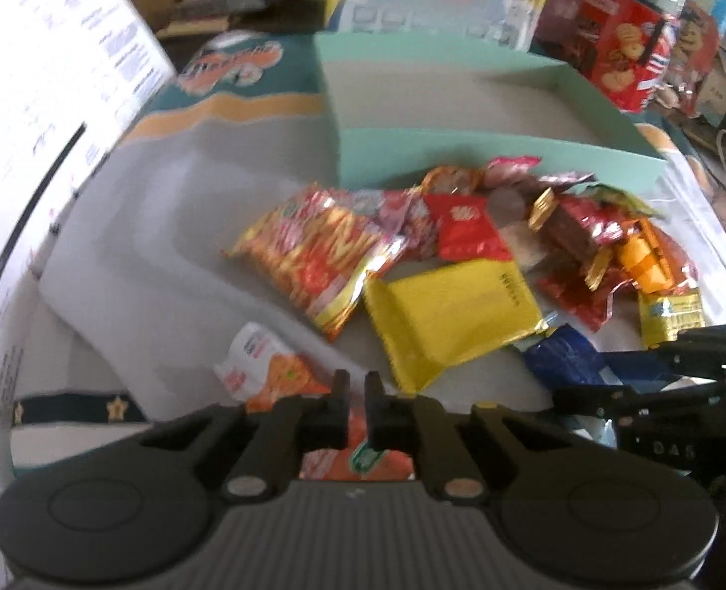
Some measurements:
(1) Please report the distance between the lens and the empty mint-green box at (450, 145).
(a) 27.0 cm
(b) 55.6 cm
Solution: a
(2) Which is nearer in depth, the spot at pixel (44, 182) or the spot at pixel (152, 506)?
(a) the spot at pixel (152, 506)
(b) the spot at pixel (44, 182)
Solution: a
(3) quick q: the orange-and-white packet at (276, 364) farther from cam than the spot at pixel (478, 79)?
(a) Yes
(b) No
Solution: b
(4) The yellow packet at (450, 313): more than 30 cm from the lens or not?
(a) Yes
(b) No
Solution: b
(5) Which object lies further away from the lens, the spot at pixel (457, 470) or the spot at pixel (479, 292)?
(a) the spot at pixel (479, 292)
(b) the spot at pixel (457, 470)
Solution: a
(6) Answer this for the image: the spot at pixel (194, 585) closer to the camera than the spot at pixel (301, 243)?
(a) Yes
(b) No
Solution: a
